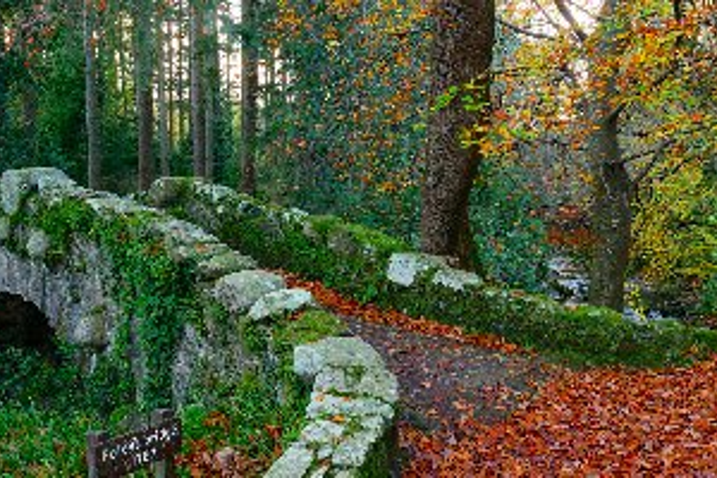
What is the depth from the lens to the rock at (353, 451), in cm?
510.9
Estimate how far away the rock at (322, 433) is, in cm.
529.3
